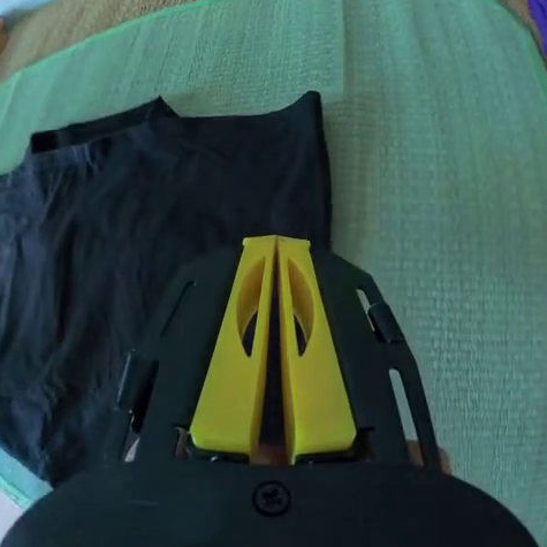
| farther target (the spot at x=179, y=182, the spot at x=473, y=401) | The spot at x=179, y=182 |
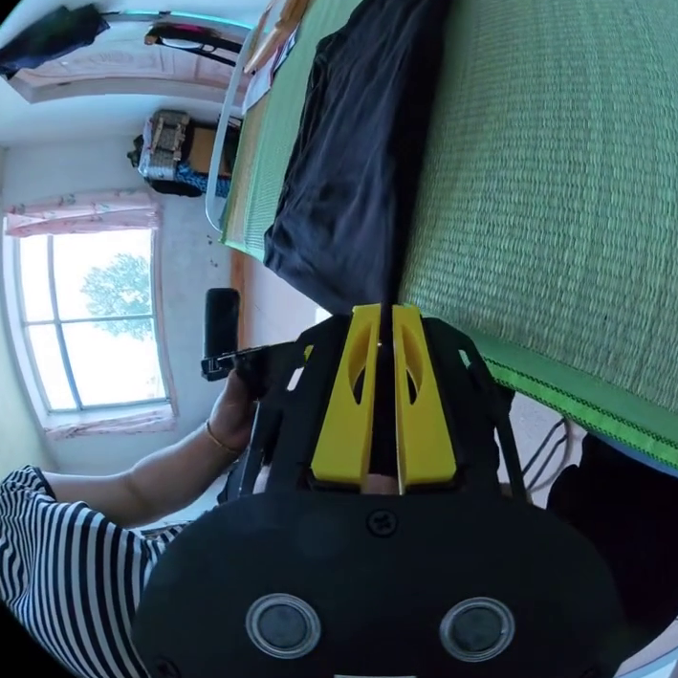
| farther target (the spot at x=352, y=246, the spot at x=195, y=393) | The spot at x=195, y=393 |
